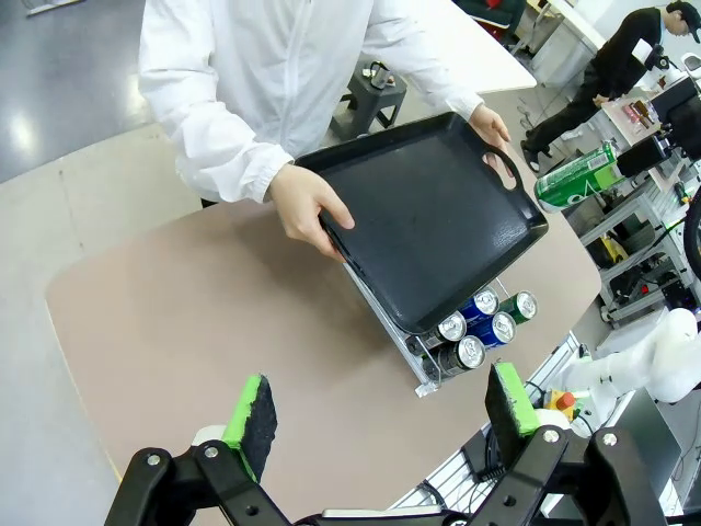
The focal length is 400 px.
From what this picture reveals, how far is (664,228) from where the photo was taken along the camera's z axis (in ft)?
5.267

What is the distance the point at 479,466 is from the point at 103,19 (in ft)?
10.083

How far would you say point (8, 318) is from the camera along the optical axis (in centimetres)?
112.6

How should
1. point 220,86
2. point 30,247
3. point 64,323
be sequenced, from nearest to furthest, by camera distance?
point 64,323, point 220,86, point 30,247

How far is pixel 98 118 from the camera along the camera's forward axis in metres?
1.611

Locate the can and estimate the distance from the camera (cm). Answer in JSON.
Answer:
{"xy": [576, 174], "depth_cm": 43.7}

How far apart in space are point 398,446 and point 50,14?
324.7 centimetres

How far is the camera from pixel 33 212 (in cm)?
132.4

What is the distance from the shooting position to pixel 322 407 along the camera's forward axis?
59.8 centimetres

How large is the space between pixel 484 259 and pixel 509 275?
0.985ft

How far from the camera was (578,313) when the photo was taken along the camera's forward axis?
2.915ft

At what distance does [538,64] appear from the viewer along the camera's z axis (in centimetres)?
334.6

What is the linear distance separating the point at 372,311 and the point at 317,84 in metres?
0.410

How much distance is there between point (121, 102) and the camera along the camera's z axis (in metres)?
1.695

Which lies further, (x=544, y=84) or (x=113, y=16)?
(x=544, y=84)

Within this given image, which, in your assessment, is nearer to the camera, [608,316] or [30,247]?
[30,247]

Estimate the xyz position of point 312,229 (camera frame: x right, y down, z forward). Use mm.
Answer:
(-44, -45, 464)

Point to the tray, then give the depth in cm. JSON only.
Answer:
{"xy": [438, 219], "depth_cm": 59.3}

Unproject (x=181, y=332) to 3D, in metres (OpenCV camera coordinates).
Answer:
(-0.260, 0.099, 0.569)
